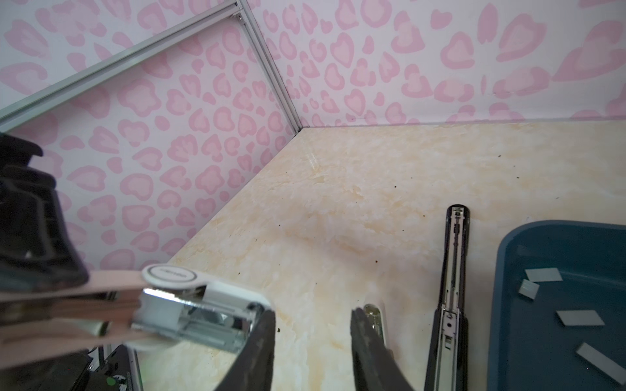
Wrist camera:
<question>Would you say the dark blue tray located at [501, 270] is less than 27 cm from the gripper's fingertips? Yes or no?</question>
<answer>yes</answer>
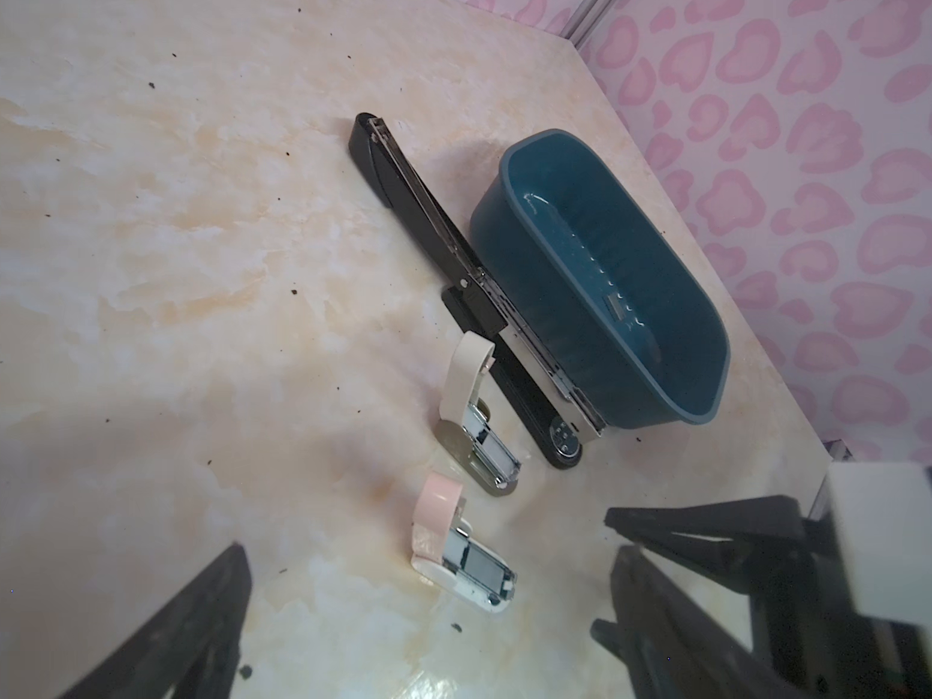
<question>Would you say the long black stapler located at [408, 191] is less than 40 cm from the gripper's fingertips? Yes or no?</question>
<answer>yes</answer>
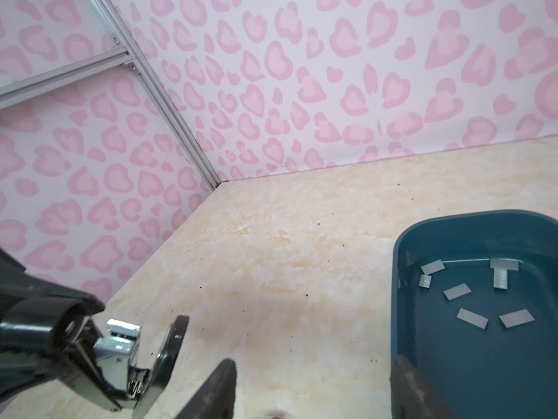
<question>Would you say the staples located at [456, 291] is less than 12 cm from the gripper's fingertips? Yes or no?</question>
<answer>no</answer>
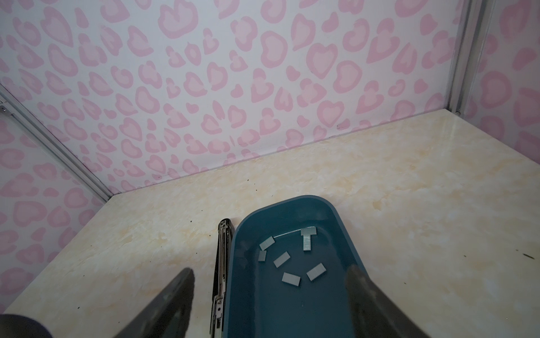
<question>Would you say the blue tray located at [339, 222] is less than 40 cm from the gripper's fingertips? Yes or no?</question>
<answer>yes</answer>
